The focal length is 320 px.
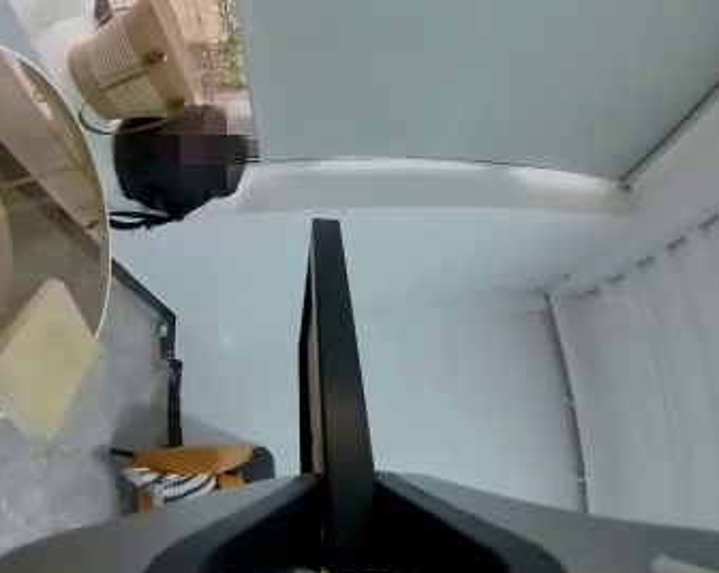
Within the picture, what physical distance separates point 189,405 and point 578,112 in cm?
238.3

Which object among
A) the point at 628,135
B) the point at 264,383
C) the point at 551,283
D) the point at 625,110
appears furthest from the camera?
the point at 551,283

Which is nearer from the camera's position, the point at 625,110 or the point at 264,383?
the point at 625,110

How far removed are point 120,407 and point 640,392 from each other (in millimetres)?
2822

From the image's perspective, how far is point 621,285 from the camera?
1.733m

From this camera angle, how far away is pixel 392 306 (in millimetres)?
2037

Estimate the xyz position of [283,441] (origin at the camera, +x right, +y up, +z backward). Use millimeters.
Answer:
(-435, -878, -1676)

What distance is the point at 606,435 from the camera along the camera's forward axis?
1.712 metres

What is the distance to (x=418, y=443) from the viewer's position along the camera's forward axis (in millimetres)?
1723

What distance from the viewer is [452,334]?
6.569 feet

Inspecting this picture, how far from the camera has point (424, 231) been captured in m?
1.305

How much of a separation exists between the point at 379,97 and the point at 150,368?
1724 millimetres

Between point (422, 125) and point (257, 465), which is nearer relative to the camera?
point (422, 125)

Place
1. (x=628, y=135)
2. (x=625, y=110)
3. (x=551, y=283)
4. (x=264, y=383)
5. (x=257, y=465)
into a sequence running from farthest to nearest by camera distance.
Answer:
(x=551, y=283) > (x=264, y=383) > (x=257, y=465) > (x=628, y=135) > (x=625, y=110)

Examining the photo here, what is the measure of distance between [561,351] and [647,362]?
1.969ft

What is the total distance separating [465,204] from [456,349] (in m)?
1.079

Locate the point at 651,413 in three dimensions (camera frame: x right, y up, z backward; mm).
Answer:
(1720, -698, -1419)

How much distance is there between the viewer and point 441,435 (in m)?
1.752

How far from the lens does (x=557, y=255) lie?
164.3 cm

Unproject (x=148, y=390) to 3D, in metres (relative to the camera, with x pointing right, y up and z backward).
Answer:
(-1.150, -0.544, -1.510)

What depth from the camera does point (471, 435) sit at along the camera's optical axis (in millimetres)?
1765

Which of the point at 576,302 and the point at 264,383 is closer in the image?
the point at 264,383

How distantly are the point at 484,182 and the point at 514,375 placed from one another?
1313 millimetres
